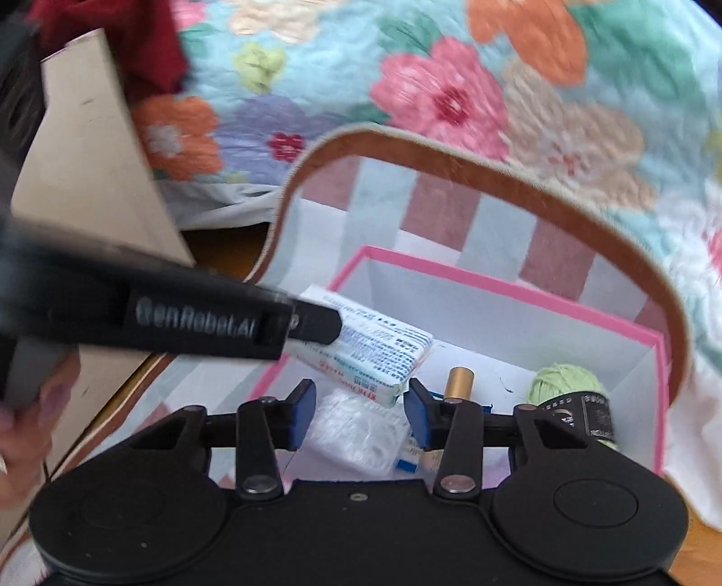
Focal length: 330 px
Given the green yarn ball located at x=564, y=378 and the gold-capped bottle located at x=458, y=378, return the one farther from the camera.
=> The gold-capped bottle
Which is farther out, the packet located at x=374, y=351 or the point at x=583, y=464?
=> The packet located at x=374, y=351
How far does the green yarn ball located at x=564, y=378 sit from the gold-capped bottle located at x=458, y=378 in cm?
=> 9.4 cm
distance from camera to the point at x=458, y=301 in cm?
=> 29.2 cm
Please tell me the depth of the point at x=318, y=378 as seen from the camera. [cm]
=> 29.3 cm
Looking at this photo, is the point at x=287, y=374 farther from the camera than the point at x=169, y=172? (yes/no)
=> No
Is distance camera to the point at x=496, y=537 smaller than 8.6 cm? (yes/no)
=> Yes
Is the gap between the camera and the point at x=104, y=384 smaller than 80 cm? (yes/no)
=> Yes
